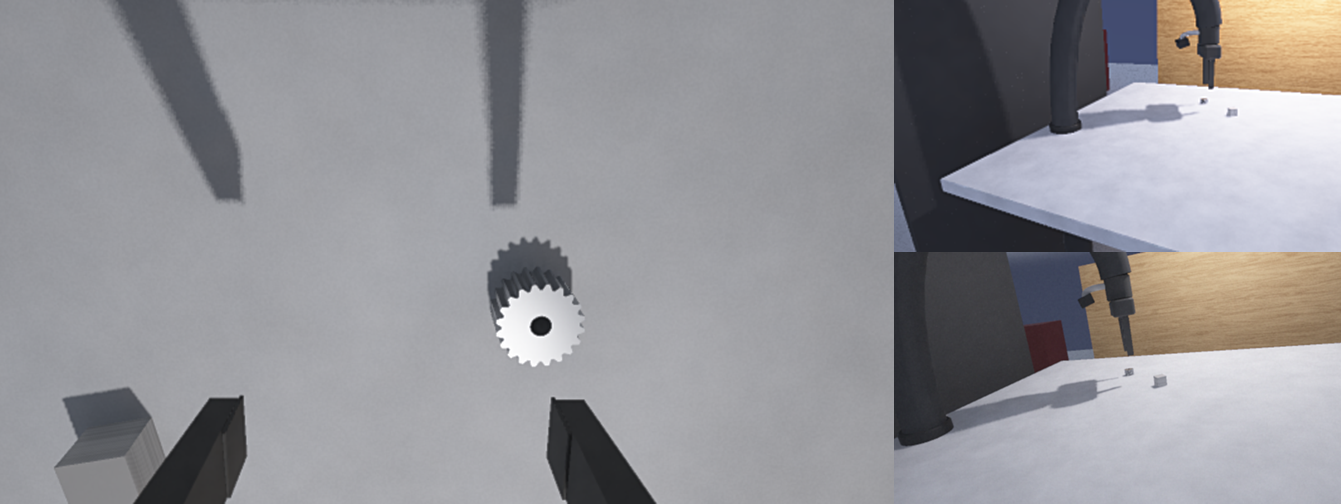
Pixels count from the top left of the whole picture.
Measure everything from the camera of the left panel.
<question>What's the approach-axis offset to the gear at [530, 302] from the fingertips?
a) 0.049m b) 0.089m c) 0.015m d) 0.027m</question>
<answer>a</answer>
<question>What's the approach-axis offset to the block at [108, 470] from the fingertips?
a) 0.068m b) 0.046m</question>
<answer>b</answer>
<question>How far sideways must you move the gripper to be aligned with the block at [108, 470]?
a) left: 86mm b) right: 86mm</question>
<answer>a</answer>
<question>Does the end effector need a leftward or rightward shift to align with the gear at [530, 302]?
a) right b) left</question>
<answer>a</answer>
